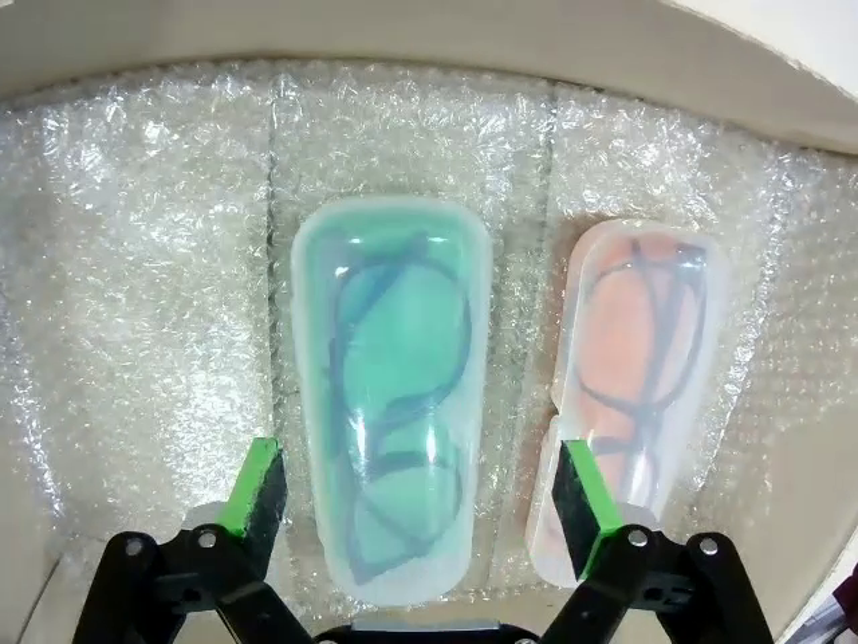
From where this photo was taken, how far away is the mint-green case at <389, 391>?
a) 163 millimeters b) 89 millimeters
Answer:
a
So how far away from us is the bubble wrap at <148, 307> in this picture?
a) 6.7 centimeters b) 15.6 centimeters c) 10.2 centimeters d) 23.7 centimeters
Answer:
b
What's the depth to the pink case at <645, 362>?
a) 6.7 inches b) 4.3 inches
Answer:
a
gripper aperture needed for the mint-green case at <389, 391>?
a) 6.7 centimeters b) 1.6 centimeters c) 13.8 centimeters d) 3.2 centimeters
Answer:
a
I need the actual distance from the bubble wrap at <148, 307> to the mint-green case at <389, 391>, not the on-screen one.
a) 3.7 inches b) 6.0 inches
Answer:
a
